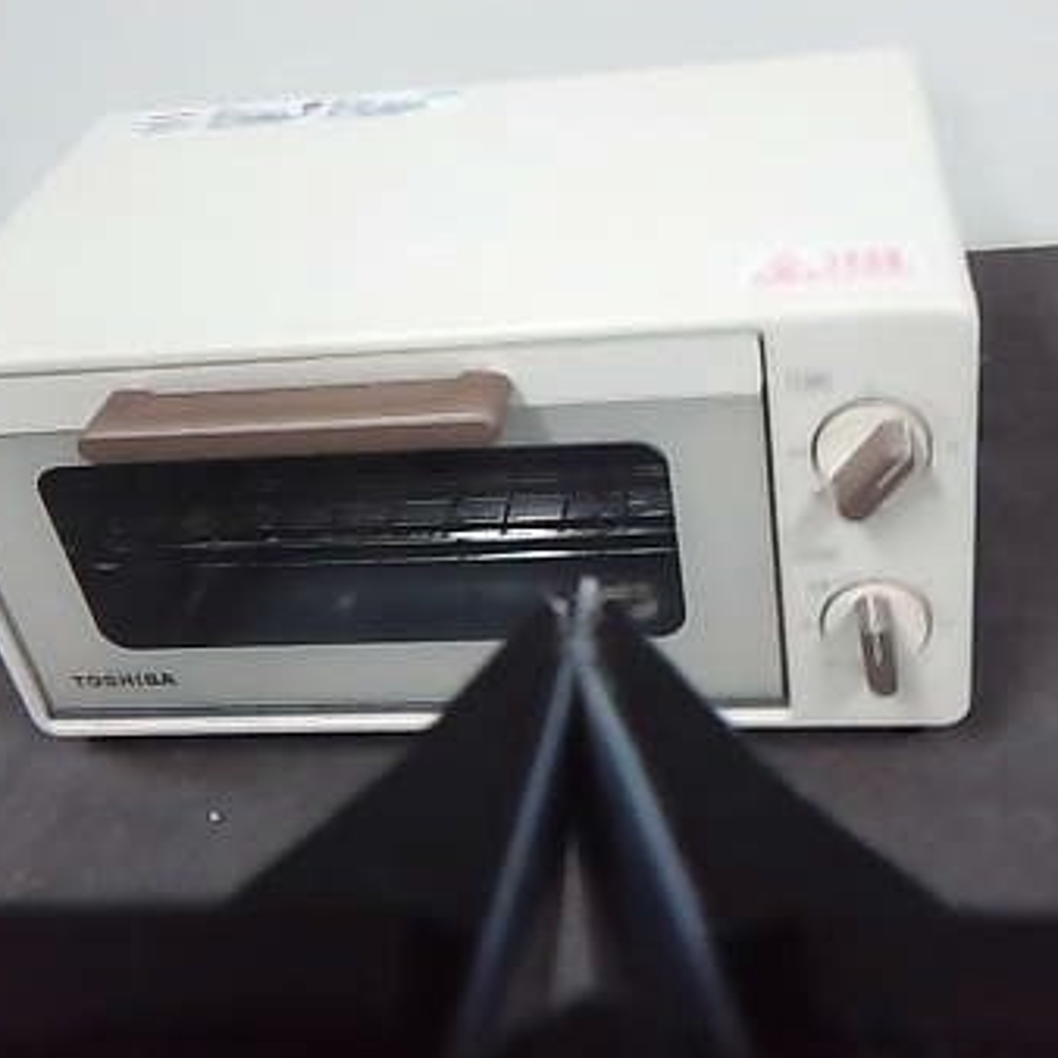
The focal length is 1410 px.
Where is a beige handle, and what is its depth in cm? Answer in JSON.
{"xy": [374, 414], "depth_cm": 42.5}
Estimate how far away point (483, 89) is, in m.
0.60
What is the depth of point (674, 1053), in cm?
8.5
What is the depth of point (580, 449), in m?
0.46
